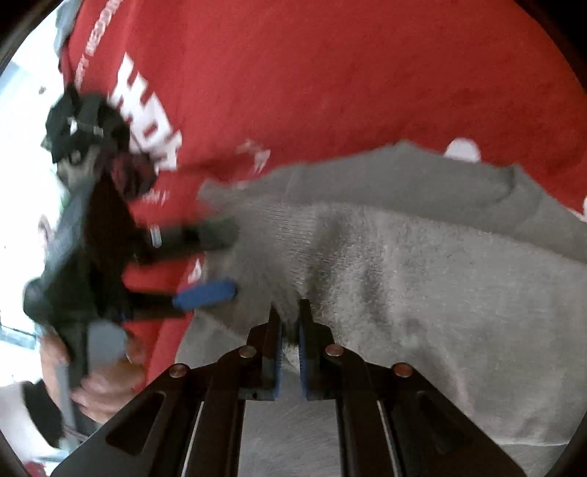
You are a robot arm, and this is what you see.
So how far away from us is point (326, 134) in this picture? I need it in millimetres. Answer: 226 millimetres
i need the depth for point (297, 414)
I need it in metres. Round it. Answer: 0.12 metres
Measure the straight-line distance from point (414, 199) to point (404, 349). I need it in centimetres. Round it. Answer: 10 centimetres
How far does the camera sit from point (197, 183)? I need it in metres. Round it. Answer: 0.38 metres
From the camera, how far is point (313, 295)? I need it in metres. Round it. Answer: 0.13 metres
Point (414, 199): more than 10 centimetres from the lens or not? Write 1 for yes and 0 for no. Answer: 1
